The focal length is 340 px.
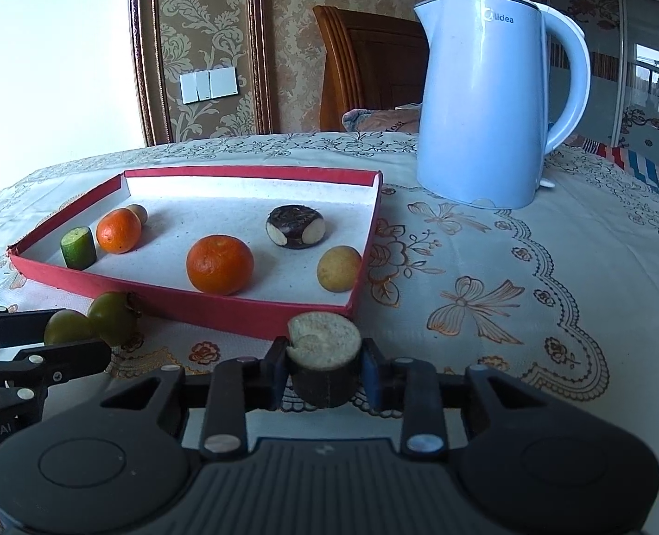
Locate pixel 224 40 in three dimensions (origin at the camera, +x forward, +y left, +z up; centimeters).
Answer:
(82.7, 30.8, 67.2)

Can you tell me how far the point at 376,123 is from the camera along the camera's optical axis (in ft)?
3.35

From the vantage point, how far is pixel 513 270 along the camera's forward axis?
235mm

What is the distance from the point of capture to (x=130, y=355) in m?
0.18

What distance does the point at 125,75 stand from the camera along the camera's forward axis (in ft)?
2.35

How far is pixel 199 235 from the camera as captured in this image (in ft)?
0.94

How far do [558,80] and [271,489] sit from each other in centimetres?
378.0

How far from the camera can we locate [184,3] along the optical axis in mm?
694

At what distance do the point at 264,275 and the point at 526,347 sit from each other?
6.93 inches

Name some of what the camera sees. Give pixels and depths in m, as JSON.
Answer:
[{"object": "pale blue kettle", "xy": [487, 97], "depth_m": 0.282}, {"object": "embroidered tablecloth", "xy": [520, 268], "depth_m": 0.236}]

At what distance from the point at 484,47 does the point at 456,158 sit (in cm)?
12.1

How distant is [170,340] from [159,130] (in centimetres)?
86.4

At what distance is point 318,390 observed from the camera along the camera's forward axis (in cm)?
12.7

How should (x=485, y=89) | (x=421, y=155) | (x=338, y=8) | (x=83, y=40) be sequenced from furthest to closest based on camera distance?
(x=338, y=8)
(x=83, y=40)
(x=421, y=155)
(x=485, y=89)

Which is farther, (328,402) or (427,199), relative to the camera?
(427,199)

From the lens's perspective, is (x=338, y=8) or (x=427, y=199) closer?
(x=427, y=199)

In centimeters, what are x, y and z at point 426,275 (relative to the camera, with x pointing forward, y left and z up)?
(23.7, -6.8, -0.6)

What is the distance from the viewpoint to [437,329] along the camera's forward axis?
0.19 metres
